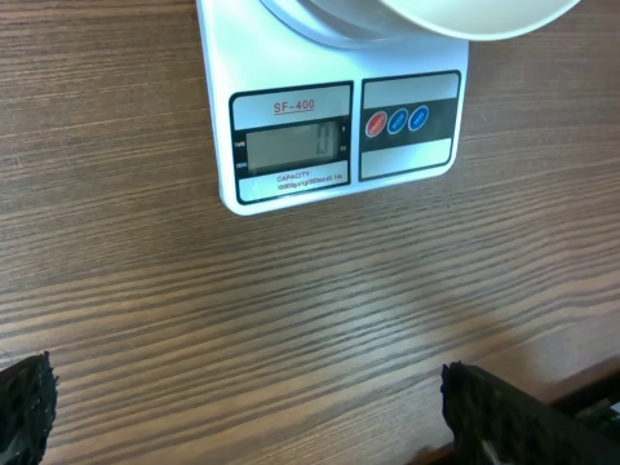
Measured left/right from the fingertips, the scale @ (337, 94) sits 40 mm right.
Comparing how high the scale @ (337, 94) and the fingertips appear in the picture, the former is higher.
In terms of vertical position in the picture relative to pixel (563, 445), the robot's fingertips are further up.
